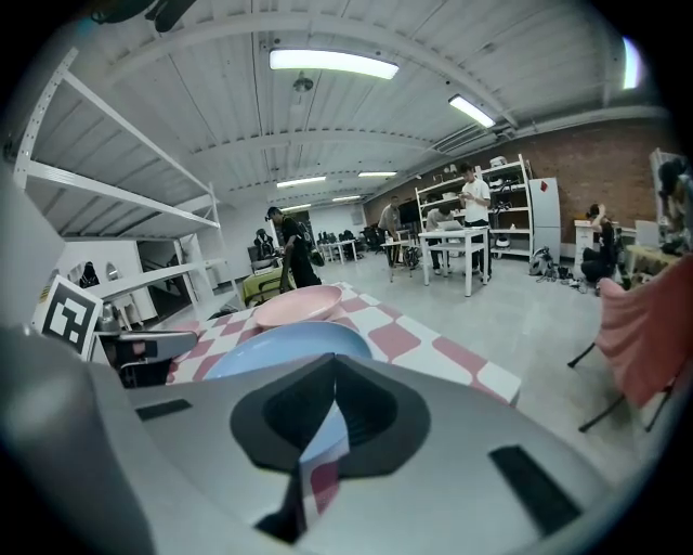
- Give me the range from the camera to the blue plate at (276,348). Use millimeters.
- 280mm
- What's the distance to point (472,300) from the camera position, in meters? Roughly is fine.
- 1.58m
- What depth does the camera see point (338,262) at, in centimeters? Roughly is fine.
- 569cm
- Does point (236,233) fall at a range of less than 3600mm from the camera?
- no
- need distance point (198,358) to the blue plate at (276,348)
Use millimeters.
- 213mm
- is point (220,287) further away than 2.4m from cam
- yes
